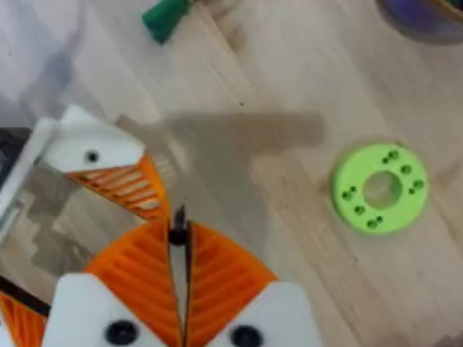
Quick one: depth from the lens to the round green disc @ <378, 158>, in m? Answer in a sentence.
Relative to the camera, the round green disc @ <378, 158> sits at a depth of 0.430 metres.
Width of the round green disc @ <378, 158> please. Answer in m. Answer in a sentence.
Measured across, the round green disc @ <378, 158> comes to 0.091 metres.
